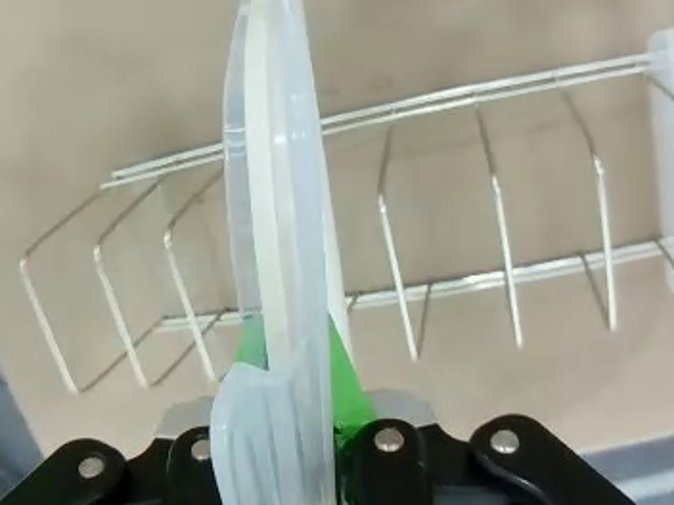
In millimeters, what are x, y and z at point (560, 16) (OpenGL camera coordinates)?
(99, 101, -282)

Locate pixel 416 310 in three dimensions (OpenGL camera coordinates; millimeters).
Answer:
(40, -30, -352)

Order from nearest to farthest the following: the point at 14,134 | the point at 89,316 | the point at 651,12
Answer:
the point at 651,12 < the point at 14,134 < the point at 89,316

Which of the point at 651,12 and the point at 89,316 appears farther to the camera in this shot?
the point at 89,316

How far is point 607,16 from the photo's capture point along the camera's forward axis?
278 millimetres

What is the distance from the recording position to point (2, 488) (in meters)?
1.802

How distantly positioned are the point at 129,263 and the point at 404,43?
0.624 feet

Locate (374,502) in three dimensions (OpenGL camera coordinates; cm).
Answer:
(0.6, -3.5, -9.4)

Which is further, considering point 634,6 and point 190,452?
point 634,6

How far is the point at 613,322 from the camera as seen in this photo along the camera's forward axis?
333 millimetres

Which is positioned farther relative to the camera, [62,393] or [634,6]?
[62,393]

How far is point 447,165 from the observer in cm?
32.0

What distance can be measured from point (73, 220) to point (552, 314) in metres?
0.260

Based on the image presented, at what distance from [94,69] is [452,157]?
0.183m

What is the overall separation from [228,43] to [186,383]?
7.79 inches

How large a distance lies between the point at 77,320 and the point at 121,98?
14.3cm

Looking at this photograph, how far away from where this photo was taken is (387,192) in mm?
330

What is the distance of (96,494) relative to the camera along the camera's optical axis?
0.314ft

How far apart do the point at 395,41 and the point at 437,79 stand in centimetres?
2.5

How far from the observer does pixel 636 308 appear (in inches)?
13.01

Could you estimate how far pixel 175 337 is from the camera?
386 millimetres

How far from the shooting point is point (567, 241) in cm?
32.4

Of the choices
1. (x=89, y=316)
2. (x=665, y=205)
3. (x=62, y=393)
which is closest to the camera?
(x=665, y=205)
